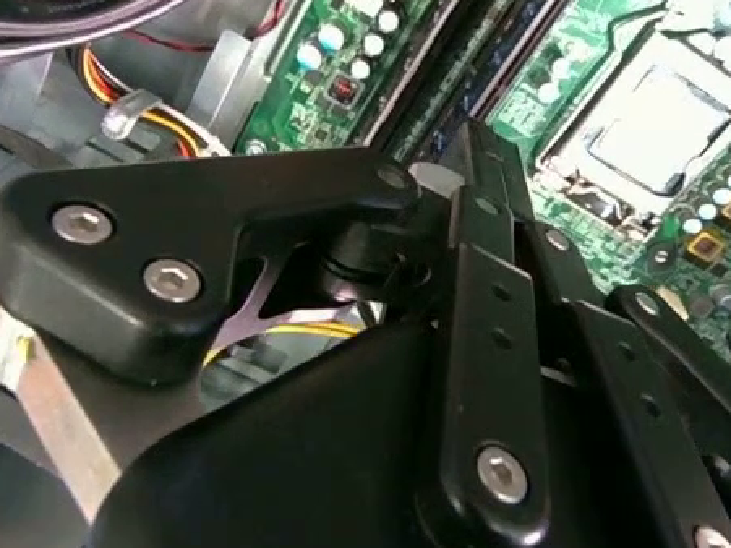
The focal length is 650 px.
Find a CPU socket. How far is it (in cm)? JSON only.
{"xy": [663, 111], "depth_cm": 21.1}
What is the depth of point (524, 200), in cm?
14.3
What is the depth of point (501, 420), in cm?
7.1
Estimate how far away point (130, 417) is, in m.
0.068
